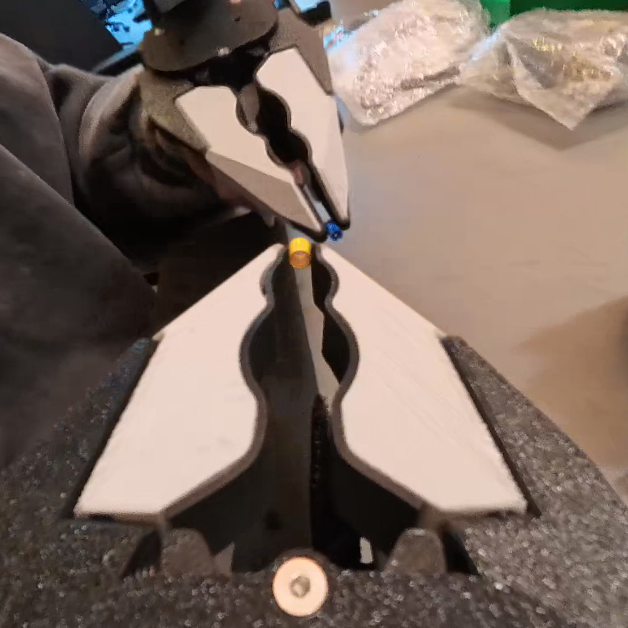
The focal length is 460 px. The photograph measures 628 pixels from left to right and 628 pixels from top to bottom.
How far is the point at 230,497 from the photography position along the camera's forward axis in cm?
7.0

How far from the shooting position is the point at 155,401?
0.264 feet

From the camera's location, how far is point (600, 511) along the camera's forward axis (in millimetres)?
65

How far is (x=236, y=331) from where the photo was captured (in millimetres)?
96

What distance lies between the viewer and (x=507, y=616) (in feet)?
0.167

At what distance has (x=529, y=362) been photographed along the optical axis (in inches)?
8.69

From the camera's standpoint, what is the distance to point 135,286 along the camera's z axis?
1.134 ft
